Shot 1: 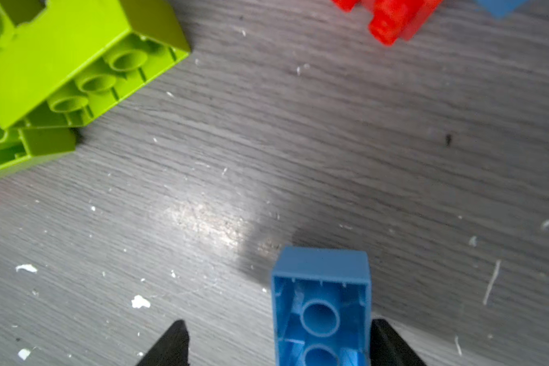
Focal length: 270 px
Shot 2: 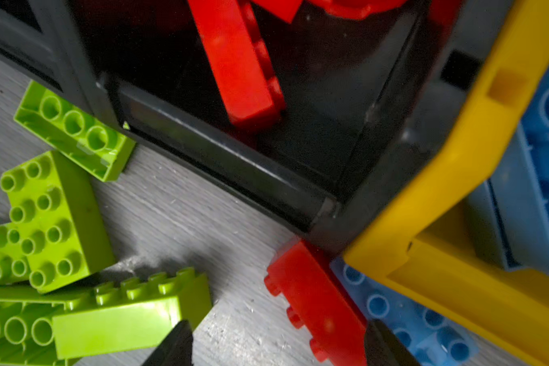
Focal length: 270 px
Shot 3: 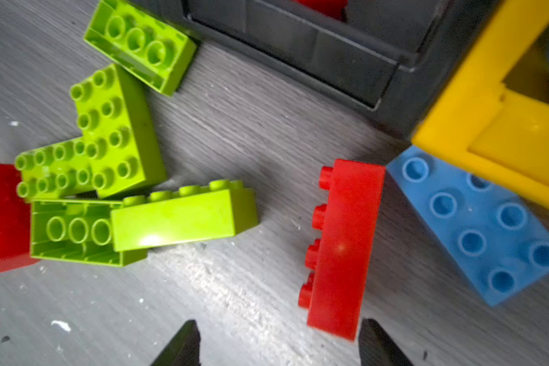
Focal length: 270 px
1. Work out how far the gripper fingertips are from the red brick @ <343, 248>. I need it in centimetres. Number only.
3.6
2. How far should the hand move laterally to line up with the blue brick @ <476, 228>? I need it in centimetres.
right: 7.6
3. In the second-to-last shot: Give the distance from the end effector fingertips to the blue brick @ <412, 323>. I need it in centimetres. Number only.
6.1
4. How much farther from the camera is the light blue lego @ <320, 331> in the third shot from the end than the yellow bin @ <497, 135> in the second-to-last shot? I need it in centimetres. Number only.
3.1
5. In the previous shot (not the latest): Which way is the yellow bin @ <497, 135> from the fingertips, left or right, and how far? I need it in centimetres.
right: 4.5
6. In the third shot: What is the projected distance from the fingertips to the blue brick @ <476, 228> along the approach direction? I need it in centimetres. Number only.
2.2
